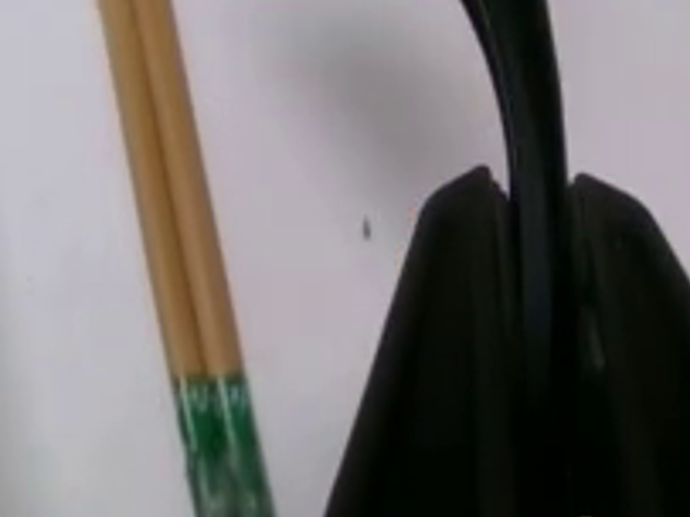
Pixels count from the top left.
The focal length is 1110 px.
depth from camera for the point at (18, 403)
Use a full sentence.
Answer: From the viewpoint of this photo, the point at (18, 403) is 22.1cm away.
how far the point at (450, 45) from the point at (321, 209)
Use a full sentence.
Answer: The segment joining the point at (450, 45) and the point at (321, 209) has a length of 4.3cm.
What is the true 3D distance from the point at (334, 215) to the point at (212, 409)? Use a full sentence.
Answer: Between the point at (334, 215) and the point at (212, 409), the distance is 4.5cm.
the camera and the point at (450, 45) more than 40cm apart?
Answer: no
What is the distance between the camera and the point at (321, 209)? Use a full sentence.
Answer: The estimated depth of the point at (321, 209) from the camera is 22.5cm.
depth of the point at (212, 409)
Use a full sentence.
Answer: The z-distance from the camera to the point at (212, 409) is 22.0cm.
